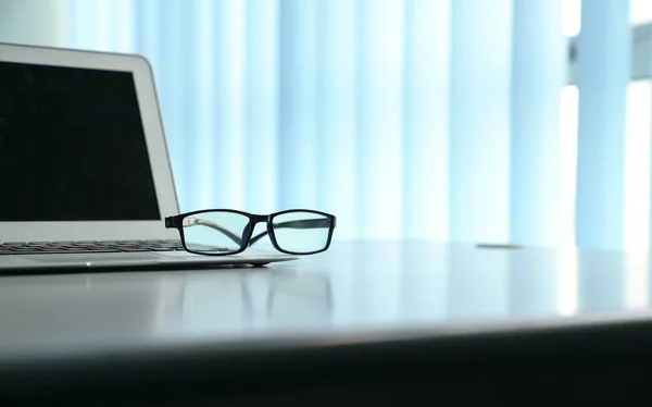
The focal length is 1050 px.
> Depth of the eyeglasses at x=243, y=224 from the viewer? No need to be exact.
Approx. 86 cm.
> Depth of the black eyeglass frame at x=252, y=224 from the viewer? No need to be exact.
Approx. 85 cm.
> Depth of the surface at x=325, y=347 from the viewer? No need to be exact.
Approx. 53 cm.
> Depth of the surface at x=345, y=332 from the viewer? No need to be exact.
Approx. 53 cm.
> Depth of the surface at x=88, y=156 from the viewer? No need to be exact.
Approx. 104 cm.
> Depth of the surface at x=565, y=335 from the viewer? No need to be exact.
Approx. 56 cm.
